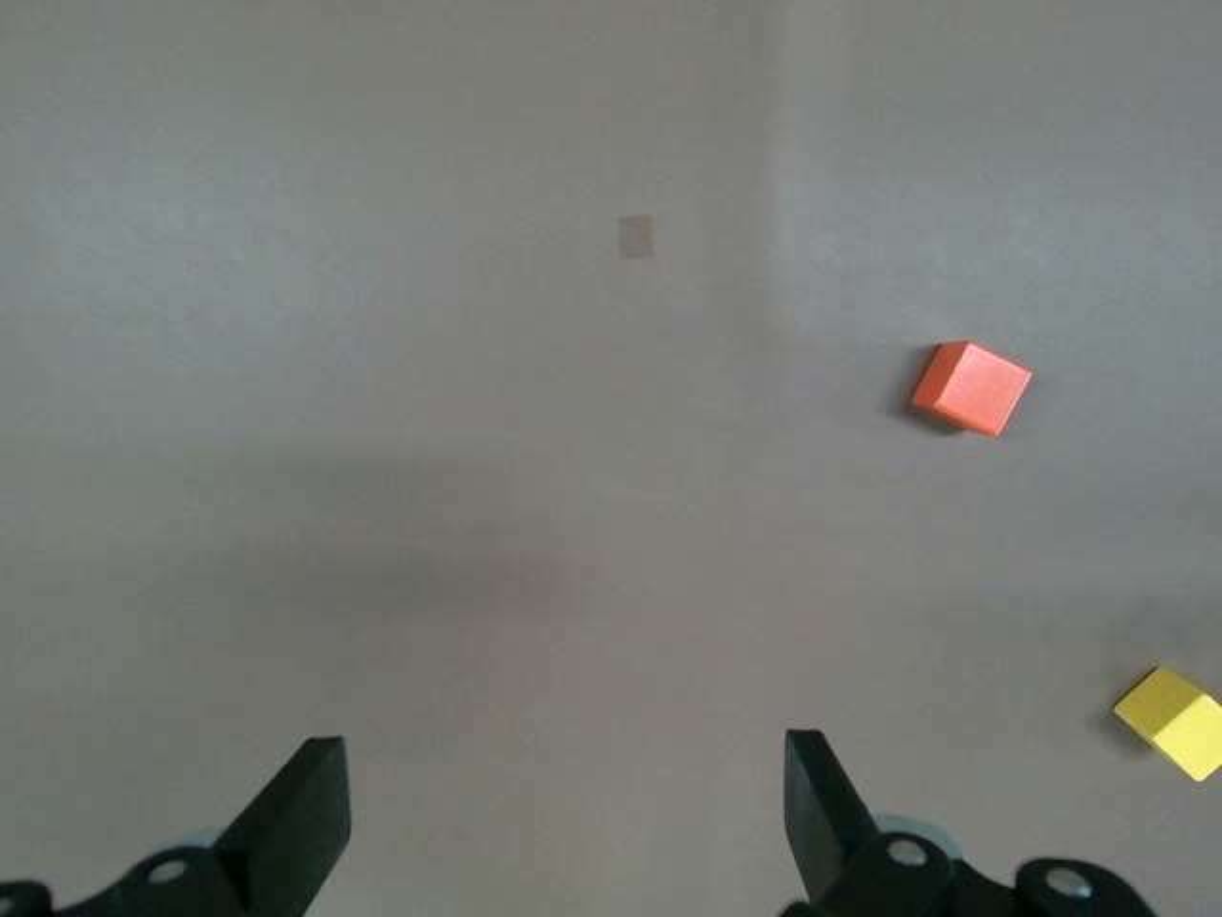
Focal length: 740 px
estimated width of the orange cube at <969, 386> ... 65 mm
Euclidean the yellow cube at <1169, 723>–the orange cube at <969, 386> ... 286 mm
